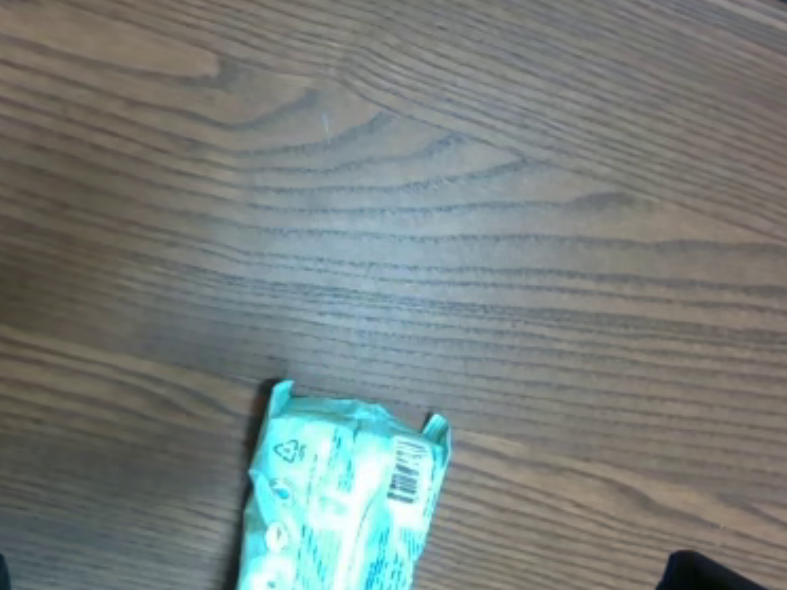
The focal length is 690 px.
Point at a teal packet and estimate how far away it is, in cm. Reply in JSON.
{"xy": [348, 466], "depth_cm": 26.8}
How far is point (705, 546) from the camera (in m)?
0.324
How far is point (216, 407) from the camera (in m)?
0.280
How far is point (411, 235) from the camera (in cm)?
28.8
